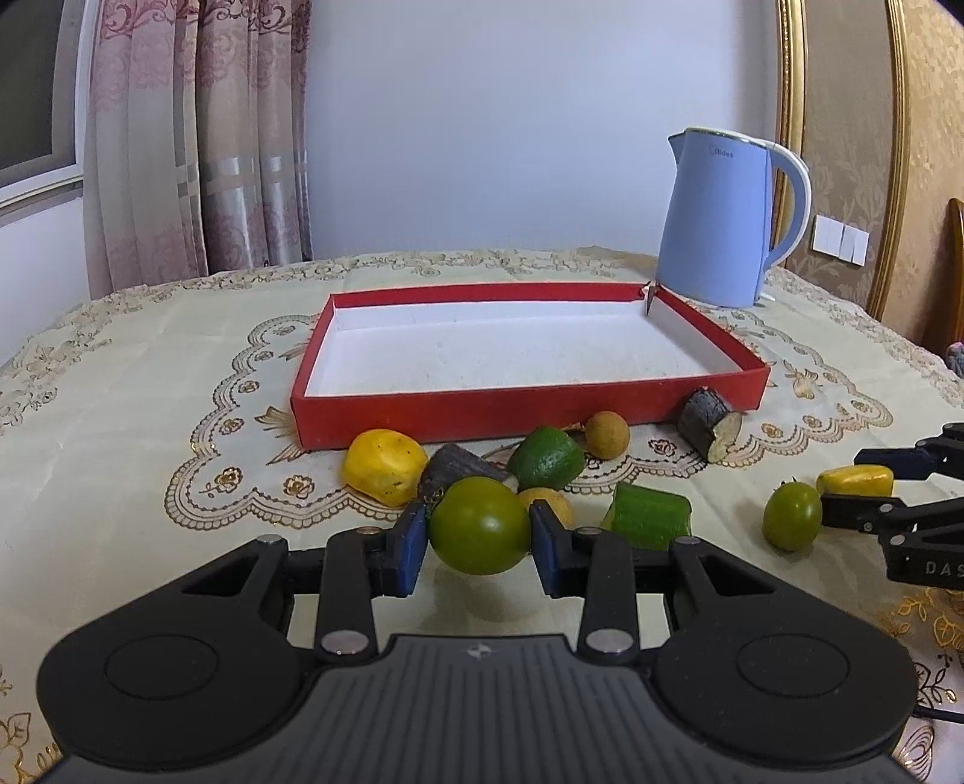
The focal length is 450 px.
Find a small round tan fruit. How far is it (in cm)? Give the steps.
Pixel: (607, 435)
Edges: (605, 410), (609, 460)
Size in pixels = sqrt((609 - 605)^2 + (460 - 410)^2) = 50 px
Real size ≈ 2.8 cm
Depth = focal length * real size / size in pixels = 450 * 2.8 / 50 = 25.2 cm
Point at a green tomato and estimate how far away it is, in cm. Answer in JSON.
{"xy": [479, 525], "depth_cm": 13.1}
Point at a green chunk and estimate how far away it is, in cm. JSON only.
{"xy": [546, 459], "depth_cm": 21.1}
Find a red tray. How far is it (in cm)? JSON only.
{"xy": [525, 416], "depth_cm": 24.8}
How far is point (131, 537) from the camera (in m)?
0.173
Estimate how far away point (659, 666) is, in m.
0.052
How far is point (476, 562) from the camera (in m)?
0.133
